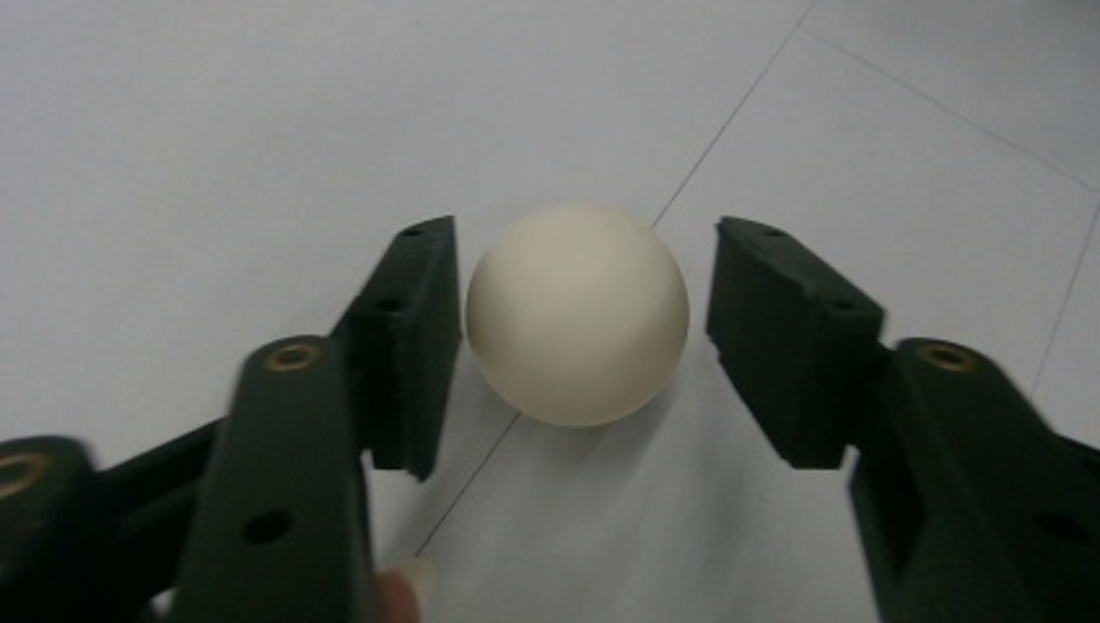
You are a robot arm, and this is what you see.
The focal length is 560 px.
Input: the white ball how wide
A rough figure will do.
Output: 4 centimeters
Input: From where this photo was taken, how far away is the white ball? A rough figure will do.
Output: 9 centimeters
